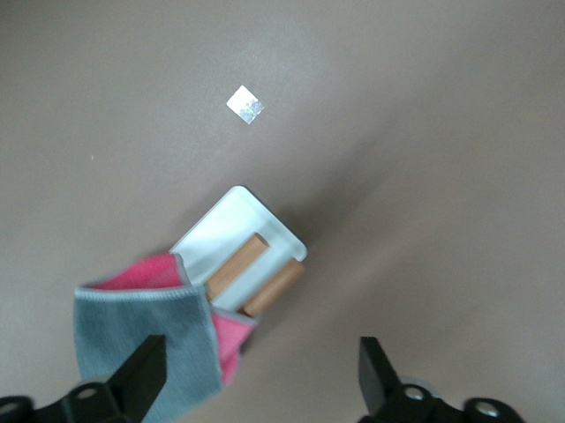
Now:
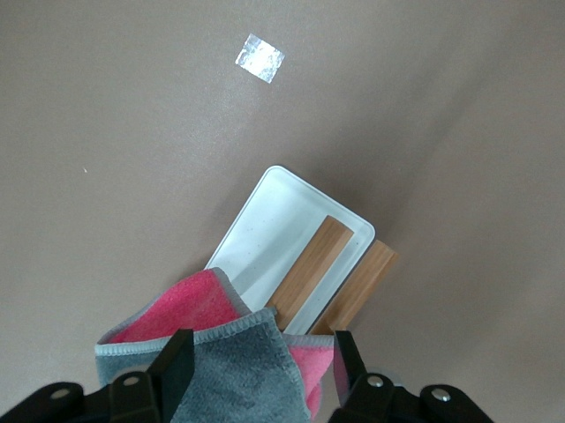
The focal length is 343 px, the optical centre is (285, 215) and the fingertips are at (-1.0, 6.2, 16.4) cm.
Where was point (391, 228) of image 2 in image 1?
[319, 251]
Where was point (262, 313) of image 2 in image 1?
[199, 288]
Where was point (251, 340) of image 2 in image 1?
[187, 304]
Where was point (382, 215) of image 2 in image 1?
[314, 240]
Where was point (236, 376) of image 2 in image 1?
[171, 325]
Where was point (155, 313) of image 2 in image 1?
[124, 276]
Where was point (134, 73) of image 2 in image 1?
[147, 93]
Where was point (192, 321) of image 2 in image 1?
[149, 285]
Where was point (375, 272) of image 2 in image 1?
[281, 278]
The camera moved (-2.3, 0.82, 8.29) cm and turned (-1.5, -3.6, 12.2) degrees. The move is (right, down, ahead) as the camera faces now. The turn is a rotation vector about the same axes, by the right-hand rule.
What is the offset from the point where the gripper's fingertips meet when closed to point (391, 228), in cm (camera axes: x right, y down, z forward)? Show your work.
In image 1: (319, 251)
Lens distortion: small
Corrected for the turn = (319, 251) rotated by (1.5, 3.6, -12.2) degrees = (347, 232)
Disparity in x = 347 - 391 = -44 px
Pixels from centre = 347 - 285 = 62 px
Depth = (focal length * move right - pixels from centre * move ahead) / disparity = (343 * (-2.3) - 62 * 8.29) / (-44) = (-788.9 - 513.98) / (-44) = -1302.88 / (-44) = 29.6 cm
Right of the camera = (x - centre x) * depth / focal length = (391 - 285) * 29.6 / 343 = 9.1 cm
Down from the camera = (y - centre y) * depth / focal length = (228 - 215) * 29.6 / 343 = 1.1 cm
From the fingertips = (right, down, depth) - fingertips = (9.1, 1.1, 29.6) - (-1.0, 6.2, 16.4) = (10.1, -5.1, 13.2) cm
Between the fingers? no
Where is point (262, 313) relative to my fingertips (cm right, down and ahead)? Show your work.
In image 1: (199, 288)
Lens distortion: small
Corrected for the turn = (199, 288) rotated by (1.5, 3.6, -12.2) degrees = (238, 292)
Disparity in x = 238 - 262 = -24 px
Pixels from centre = 238 - 285 = -47 px
Depth = (focal length * move right - pixels from centre * move ahead) / disparity = (343 * (-2.3) - (-47) * 8.29) / (-24) = (-788.9 - (-389.63)) / (-24) = -399.27 / (-24) = 16.6 cm
Right of the camera = (x - centre x) * depth / focal length = (262 - 285) * 16.6 / 343 = -1.1 cm
Down from the camera = (y - centre y) * depth / focal length = (313 - 215) * 16.6 / 343 = 4.7 cm
From the fingertips = (right, down, depth) - fingertips = (-1.1, 4.7, 16.6) - (-1.0, 6.2, 16.4) = (-0.1, -1.5, 0.2) cm
Between the fingers? maybe
